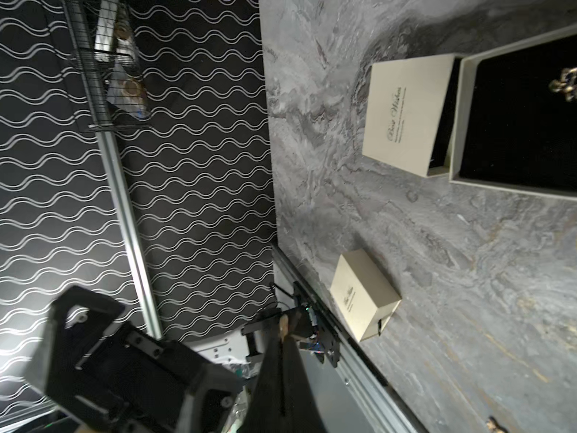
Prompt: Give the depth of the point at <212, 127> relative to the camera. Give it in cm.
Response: 65.3 centimetres

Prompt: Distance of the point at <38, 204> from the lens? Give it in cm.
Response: 54.9 centimetres

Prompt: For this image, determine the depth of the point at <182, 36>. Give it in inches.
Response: 22.9 inches

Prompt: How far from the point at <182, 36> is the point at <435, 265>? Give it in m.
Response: 0.693 metres

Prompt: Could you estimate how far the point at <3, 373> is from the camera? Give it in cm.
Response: 60.8 centimetres

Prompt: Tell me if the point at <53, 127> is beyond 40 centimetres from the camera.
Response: yes

